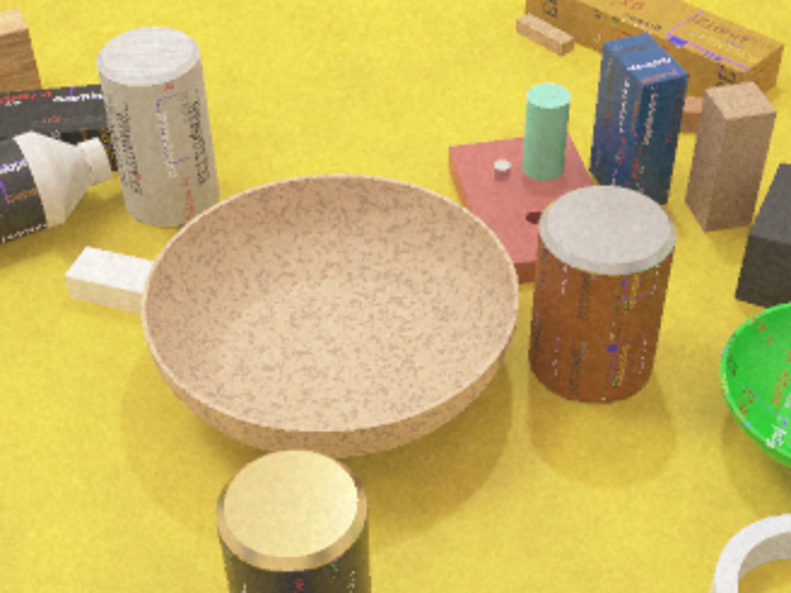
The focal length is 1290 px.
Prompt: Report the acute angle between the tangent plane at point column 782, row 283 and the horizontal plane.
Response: 90 degrees

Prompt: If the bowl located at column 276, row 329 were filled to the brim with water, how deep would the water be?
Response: 55 mm

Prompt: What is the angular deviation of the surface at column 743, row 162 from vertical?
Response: 0 degrees

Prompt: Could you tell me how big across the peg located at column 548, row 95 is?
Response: 29 mm

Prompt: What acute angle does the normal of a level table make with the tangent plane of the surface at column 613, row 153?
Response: 0 degrees

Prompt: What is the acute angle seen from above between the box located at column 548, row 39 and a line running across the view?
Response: 49 degrees

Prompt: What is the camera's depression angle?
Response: 43 degrees

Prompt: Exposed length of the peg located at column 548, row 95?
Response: 59 mm

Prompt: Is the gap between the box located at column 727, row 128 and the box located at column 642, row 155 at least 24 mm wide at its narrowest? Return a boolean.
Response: False

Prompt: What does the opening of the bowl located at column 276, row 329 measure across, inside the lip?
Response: 212 mm

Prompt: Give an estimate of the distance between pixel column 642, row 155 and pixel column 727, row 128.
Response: 61 mm

